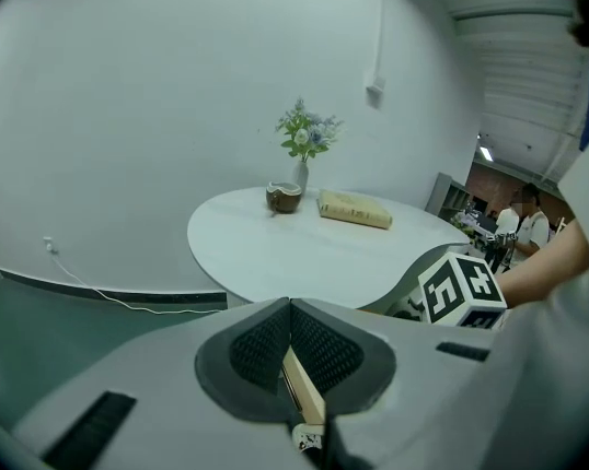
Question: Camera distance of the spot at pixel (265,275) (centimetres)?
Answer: 24.2 centimetres

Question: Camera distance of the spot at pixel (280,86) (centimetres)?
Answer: 49.5 centimetres

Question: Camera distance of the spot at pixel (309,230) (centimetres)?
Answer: 39.5 centimetres

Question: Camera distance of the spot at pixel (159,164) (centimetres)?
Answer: 48.7 centimetres

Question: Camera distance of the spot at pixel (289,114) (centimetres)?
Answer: 42.9 centimetres

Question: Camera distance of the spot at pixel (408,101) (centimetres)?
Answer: 69.5 centimetres

